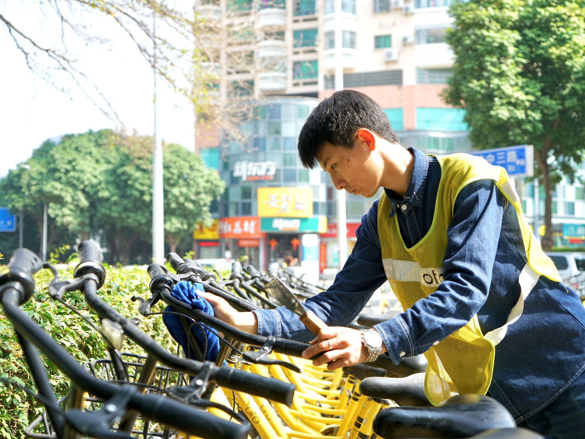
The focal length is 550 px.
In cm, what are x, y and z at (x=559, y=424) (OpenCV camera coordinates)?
(74, 57, 152)

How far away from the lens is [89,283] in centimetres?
116

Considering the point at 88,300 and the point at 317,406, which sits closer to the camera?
the point at 88,300

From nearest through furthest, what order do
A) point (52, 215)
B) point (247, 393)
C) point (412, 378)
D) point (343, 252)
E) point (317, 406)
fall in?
point (247, 393)
point (412, 378)
point (317, 406)
point (343, 252)
point (52, 215)

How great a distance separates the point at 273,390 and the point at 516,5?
1686cm

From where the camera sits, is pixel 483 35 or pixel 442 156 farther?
pixel 483 35

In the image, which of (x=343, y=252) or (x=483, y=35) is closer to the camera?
(x=343, y=252)

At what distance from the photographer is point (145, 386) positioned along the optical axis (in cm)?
116

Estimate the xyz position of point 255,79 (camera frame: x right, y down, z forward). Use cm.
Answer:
(-65, -241, 955)

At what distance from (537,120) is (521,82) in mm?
1081

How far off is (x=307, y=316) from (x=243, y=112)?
8.00m

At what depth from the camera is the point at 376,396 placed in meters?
2.06

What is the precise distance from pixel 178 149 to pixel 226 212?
192 inches

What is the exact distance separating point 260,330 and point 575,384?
2.93ft

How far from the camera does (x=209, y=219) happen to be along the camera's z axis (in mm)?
32854

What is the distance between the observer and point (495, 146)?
1517cm

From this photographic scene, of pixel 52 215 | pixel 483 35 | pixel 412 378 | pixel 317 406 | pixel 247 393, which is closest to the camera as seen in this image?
pixel 247 393

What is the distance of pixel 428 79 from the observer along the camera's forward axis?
33.2m

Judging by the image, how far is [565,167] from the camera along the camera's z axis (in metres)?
16.1

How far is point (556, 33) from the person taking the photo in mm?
14698

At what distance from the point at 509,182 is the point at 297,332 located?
2.50 feet

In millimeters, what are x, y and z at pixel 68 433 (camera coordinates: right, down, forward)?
(-385, 368, 956)

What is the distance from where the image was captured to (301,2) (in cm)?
3650
